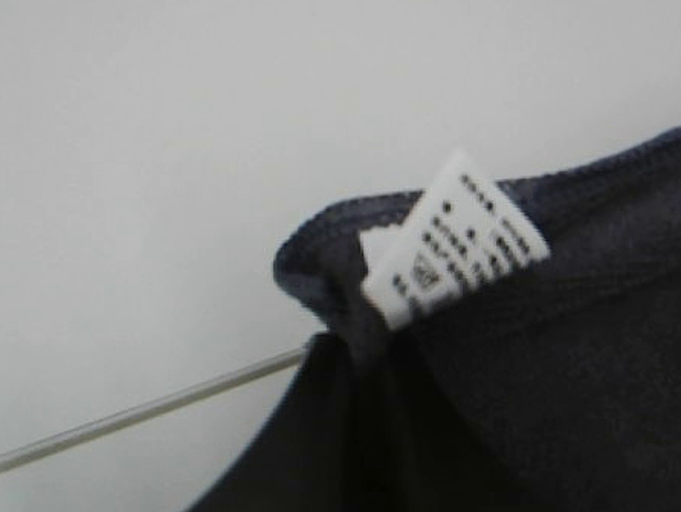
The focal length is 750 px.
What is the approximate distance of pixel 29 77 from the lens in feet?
1.061

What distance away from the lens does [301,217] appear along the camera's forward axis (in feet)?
0.861

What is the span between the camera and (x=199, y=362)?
0.752 feet

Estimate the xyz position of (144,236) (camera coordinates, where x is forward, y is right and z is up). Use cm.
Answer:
(26.3, -6.8, 0.7)

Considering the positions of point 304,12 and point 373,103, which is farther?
point 304,12

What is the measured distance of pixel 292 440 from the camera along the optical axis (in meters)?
0.087

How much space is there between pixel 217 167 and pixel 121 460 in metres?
0.113

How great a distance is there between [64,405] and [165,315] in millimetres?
38

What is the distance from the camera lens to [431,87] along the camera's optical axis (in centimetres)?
30.3

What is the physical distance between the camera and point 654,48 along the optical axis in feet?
1.017

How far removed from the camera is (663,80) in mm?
296

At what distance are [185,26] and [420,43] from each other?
0.108 m

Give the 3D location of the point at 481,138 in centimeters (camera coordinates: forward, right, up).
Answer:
(28.1, 5.3, 4.4)

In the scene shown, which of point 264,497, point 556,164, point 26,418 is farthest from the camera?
point 556,164

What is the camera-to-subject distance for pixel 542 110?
290mm

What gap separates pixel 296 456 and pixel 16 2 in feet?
1.139

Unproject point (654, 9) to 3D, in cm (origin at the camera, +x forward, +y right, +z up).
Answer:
(32.6, 13.9, 10.9)

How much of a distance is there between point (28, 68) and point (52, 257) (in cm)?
11.3

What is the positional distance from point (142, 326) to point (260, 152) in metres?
0.083

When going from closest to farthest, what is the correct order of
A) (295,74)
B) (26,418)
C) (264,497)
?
(264,497) < (26,418) < (295,74)

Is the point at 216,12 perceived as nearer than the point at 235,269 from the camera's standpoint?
No

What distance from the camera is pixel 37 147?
0.969ft

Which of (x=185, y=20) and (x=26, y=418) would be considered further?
(x=185, y=20)
